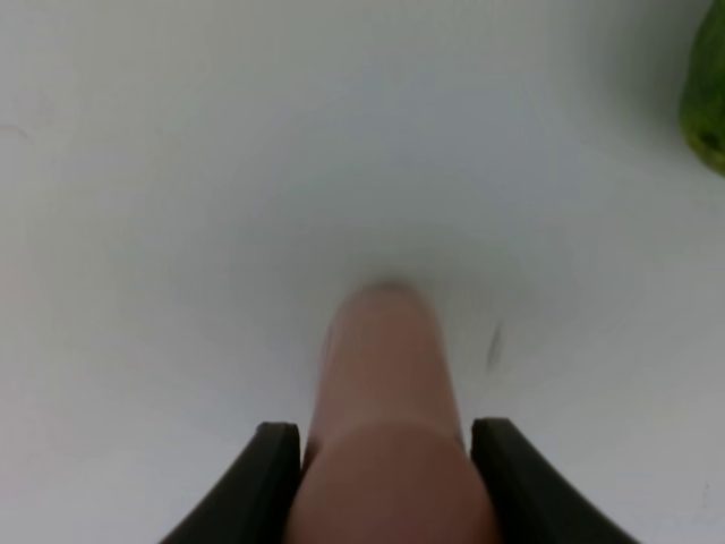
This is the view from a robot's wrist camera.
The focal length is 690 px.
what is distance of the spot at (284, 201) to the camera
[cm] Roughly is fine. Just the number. 16
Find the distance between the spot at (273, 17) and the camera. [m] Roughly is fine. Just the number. 0.15
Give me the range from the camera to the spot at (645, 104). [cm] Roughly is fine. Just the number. 16
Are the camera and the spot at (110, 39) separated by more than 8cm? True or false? true
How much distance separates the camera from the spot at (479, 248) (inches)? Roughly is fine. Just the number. 7
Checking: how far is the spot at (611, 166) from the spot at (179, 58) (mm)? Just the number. 102
